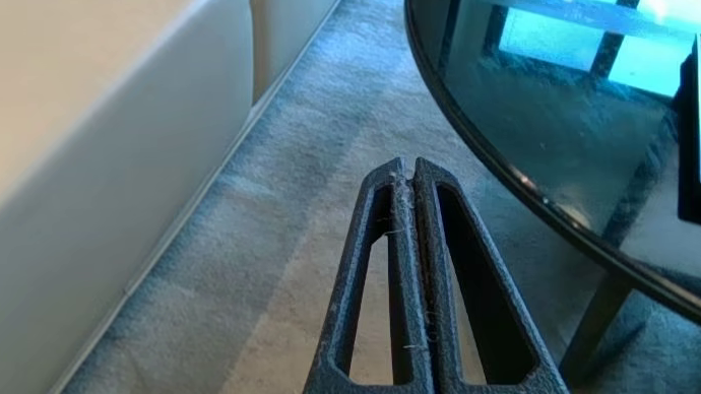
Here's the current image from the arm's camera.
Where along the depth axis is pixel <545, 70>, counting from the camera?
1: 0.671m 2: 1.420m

1: 0.671m

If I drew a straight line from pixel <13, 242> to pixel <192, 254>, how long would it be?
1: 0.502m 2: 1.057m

1: 0.502m

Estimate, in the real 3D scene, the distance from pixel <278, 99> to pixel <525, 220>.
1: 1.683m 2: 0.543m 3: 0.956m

2: 0.543m

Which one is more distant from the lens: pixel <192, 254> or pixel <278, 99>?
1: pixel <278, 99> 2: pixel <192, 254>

1: pixel <278, 99>

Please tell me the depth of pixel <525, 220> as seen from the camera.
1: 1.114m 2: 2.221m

1: 1.114m

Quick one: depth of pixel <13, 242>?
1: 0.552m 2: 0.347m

1: 0.552m

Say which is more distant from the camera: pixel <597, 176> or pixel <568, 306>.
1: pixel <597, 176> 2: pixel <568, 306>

2: pixel <568, 306>

